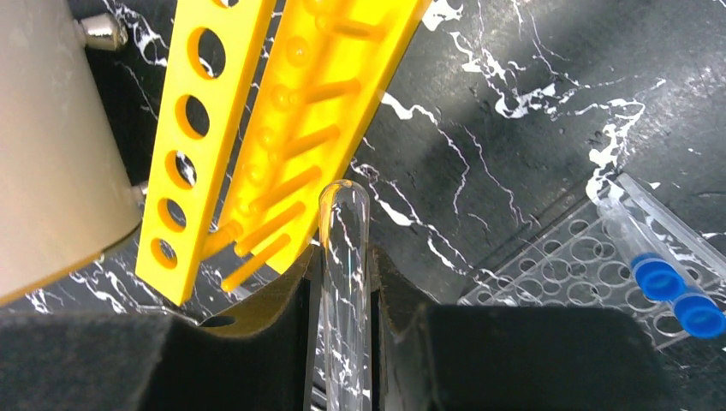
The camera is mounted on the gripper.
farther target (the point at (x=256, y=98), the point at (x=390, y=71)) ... the point at (x=256, y=98)
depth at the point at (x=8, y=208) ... 193 mm
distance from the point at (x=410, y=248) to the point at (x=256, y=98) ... 154 mm
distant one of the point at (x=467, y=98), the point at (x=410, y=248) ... the point at (x=410, y=248)
